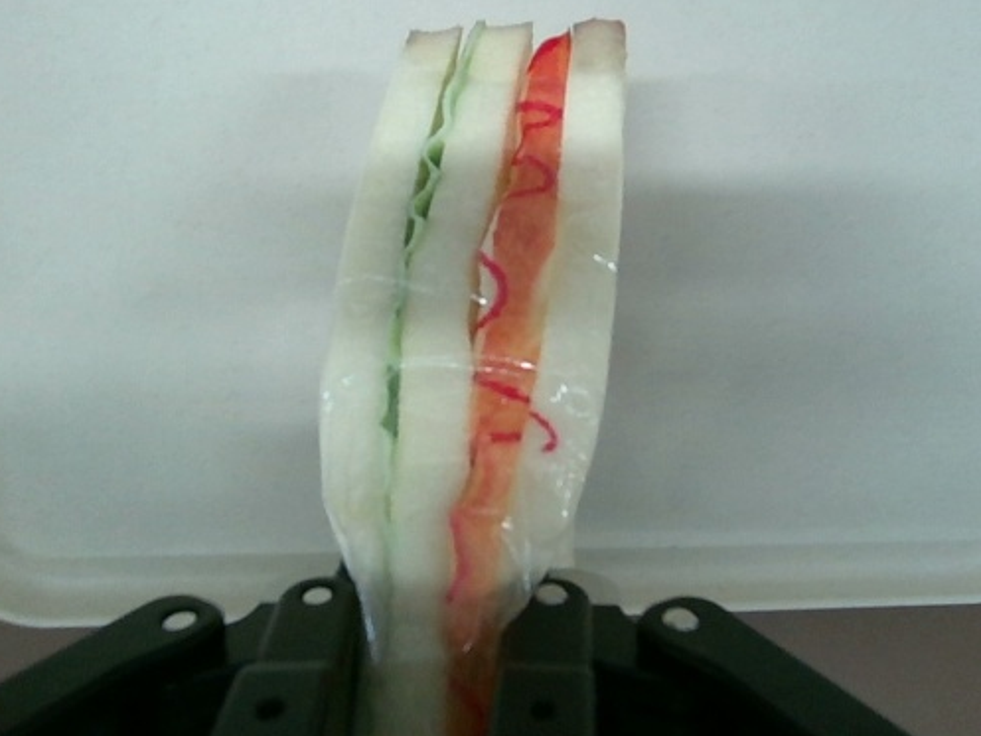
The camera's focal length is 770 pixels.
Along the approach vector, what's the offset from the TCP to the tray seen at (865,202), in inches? 3.1
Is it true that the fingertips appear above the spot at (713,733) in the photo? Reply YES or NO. YES
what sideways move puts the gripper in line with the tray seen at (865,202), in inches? 4.7 to the right
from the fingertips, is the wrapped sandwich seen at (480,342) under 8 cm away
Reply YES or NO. YES
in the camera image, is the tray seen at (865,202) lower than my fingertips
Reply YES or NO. NO
